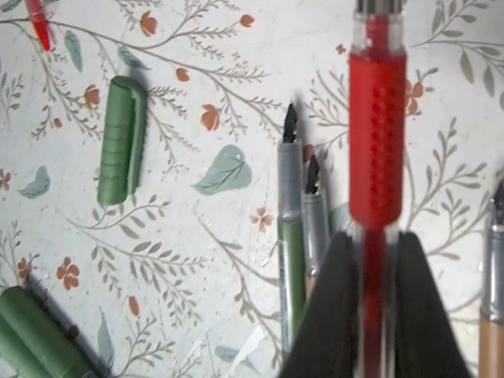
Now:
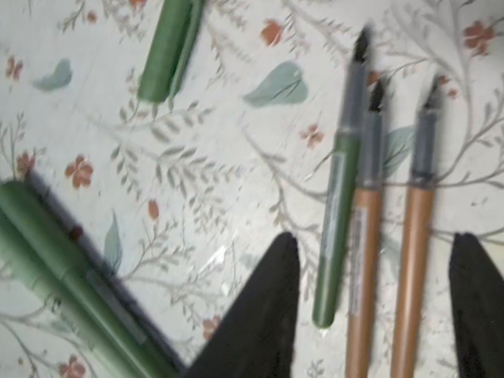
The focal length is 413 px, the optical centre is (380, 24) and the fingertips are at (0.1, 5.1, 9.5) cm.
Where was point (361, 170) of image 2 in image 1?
[308, 256]
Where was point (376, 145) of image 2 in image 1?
[320, 227]
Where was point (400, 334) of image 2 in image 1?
out of view
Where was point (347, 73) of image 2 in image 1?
[280, 154]
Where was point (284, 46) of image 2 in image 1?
[224, 130]
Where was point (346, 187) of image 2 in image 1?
[296, 276]
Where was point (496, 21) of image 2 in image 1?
[423, 75]
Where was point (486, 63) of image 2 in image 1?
[420, 123]
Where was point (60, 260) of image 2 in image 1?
[57, 364]
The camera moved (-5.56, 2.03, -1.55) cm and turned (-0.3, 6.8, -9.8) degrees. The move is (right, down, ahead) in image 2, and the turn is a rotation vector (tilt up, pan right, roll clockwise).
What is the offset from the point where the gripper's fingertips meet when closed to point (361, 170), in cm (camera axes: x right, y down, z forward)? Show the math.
Match in image 1: (308, 256)
Lens distortion: small
Corrected for the turn = (308, 256) rotated by (0.3, -6.8, 9.8) degrees = (217, 241)
Shift in x = 217 − 361 = -144 px
Pixels from centre = 217 − 380 = -163 px
Depth = (focal length × move right − pixels from centre × move ahead) ÷ shift = (413 × (-5.56) − (-163) × (-1.55)) ÷ (-144) = (-2296.28 − 252.65) ÷ (-144) = -2548.93 ÷ (-144) = 17.7 cm
Right of the camera ≈ -0.8 cm
Down from the camera ≈ 5.9 cm
Offset = (right, down, depth) − fingertips = (-0.8, 5.9, 17.7) − (0.1, 5.1, 9.5) = (-0.9, 0.8, 8.2) cm
Would closing now pinch that exact spot? no
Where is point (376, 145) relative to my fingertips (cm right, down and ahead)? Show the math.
Match in image 1: (320, 227)
Lens distortion: small
Corrected for the turn = (320, 227) rotated by (0.3, -6.8, 9.8) degrees = (234, 213)
Shift in x = 234 − 376 = -142 px
Pixels from centre = 234 − 380 = -146 px
Depth = (focal length × move right − pixels from centre × move ahead) ÷ shift = (413 × (-5.56) − (-146) × (-1.55)) ÷ (-142) = (-2296.28 − 226.3) ÷ (-142) = -2522.58 ÷ (-142) = 17.8 cm
Right of the camera ≈ -0.1 cm
Down from the camera ≈ 4.9 cm
Offset = (right, down, depth) − fingertips = (-0.1, 4.9, 17.8) − (0.1, 5.1, 9.5) = (-0.2, -0.2, 8.3) cm
Would closing now pinch that exact spot? no
